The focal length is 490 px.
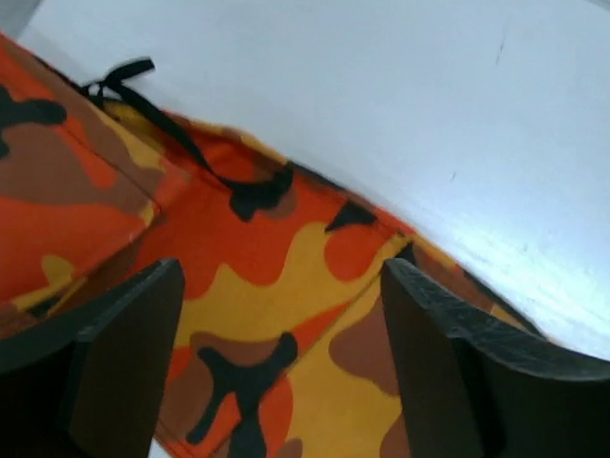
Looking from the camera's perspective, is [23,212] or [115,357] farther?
[23,212]

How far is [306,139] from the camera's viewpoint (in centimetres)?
32.0

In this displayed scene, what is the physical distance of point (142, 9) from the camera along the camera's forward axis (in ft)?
1.079

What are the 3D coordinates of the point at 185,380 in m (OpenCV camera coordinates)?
(-0.074, 0.093, 0.304)

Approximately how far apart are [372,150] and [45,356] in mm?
269

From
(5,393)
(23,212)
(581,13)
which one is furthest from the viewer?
(581,13)

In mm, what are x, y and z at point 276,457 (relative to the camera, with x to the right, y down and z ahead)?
(-17, 137, 299)

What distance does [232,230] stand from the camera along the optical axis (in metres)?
0.313

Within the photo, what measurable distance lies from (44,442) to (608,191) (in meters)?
0.345

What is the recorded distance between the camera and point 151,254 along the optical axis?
12.28 inches

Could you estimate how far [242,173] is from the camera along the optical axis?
318 millimetres

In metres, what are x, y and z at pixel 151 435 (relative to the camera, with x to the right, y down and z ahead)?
(-0.038, 0.051, 0.122)

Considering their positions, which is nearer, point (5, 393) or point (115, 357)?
point (5, 393)

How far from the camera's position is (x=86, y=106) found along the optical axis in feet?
0.973

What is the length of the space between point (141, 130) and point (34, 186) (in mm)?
73

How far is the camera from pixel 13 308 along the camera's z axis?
0.917 ft

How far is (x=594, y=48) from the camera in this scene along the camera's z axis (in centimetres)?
32.8

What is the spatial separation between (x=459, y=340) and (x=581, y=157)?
0.290 meters

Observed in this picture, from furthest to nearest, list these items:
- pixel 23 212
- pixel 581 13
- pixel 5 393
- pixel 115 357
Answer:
pixel 581 13, pixel 23 212, pixel 115 357, pixel 5 393

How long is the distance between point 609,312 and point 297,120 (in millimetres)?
232

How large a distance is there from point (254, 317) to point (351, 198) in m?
0.097

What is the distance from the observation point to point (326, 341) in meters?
0.307

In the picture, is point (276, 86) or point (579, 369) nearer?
point (579, 369)
